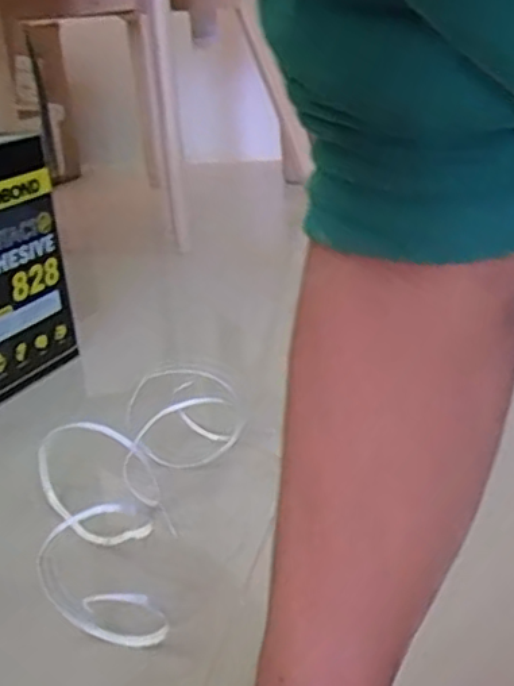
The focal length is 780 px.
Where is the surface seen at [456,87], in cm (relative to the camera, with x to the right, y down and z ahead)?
(5.5, -7.1, 22.0)

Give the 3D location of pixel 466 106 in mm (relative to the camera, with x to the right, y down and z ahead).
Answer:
(59, -67, 224)

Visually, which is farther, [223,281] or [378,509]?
[223,281]

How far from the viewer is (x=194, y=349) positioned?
5.510 feet

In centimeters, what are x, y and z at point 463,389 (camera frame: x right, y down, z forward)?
(7.3, 1.7, 28.1)

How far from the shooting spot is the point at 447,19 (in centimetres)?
19.6

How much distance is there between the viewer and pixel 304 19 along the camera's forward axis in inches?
9.02

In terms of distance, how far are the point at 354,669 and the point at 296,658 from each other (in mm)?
22

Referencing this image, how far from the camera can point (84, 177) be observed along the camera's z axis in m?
1.863

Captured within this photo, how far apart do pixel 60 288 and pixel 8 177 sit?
131mm

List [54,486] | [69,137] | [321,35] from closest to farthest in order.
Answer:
[321,35] → [54,486] → [69,137]

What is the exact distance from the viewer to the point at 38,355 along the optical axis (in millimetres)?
781

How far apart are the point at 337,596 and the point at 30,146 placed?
1.926ft

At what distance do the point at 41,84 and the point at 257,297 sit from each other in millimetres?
708

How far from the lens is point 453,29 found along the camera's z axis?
19.7cm

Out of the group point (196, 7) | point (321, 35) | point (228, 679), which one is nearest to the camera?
point (321, 35)

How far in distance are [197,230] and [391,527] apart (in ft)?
4.974

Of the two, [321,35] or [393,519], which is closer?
[321,35]

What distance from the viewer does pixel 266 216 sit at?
2005 millimetres

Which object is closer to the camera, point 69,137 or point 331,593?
point 331,593

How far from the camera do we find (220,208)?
182.2 centimetres

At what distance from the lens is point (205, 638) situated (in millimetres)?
443

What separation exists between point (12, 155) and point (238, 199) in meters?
1.180
